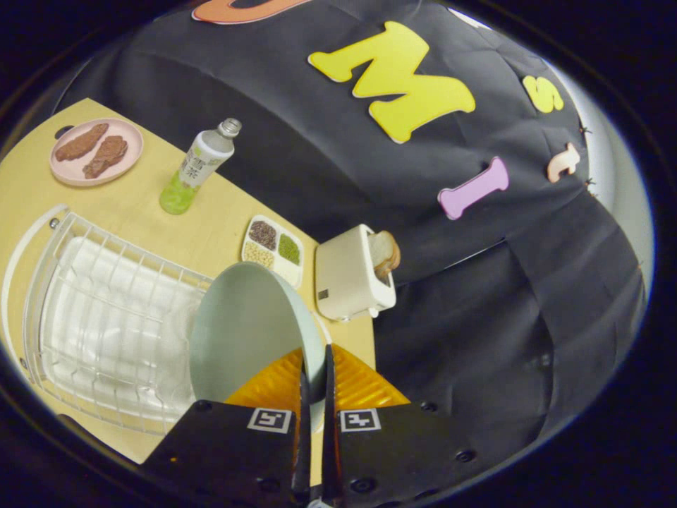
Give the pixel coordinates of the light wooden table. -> (x=208, y=233)
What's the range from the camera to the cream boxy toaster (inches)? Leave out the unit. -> 20.5
